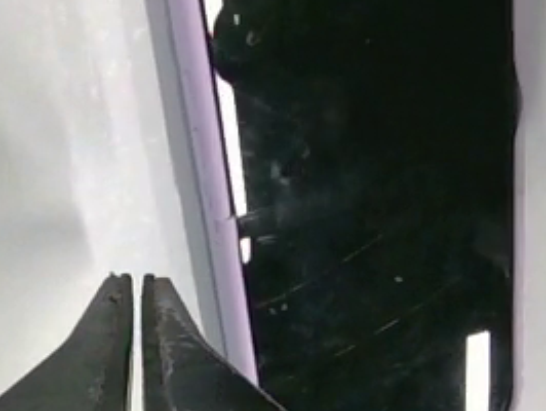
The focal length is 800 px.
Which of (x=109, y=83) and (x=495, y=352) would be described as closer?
(x=109, y=83)

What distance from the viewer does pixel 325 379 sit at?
0.634 feet

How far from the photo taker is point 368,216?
0.597ft

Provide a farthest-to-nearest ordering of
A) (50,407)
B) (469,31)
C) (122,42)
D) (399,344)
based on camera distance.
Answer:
1. (399,344)
2. (469,31)
3. (122,42)
4. (50,407)

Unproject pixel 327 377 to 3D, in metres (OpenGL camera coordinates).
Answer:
(0.012, -0.040, -0.193)

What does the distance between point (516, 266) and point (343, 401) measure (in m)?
0.06

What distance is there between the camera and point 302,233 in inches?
6.90

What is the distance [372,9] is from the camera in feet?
0.54

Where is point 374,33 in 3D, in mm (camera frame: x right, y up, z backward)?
(20, 35, -166)

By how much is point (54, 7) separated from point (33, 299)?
6.0cm

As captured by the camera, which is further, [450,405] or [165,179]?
[450,405]

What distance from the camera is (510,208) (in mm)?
201

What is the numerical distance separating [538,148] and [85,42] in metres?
0.12

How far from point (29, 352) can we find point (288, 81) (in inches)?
3.07

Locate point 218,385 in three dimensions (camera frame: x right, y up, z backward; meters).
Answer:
(-0.007, -0.021, -0.093)

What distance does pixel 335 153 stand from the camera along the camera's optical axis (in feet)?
0.56

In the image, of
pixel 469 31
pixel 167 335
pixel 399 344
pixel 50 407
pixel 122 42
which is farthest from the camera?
pixel 399 344

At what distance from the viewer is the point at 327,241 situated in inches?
7.05

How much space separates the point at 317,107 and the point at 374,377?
0.07 metres

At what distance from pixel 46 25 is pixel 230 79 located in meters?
0.04

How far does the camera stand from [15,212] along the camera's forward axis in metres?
0.15

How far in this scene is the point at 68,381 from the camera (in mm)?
92
